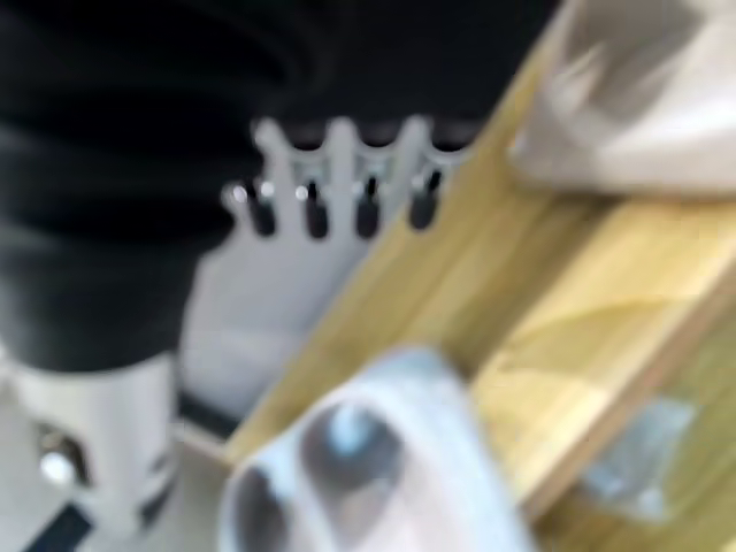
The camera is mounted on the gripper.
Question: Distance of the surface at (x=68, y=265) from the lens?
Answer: 0.064m.

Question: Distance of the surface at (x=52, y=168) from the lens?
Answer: 0.053m.

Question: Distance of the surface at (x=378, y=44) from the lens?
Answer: 0.065m.

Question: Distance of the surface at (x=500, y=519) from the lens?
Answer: 0.155m.

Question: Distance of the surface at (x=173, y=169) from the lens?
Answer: 0.060m.

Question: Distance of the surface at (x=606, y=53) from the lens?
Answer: 0.205m.

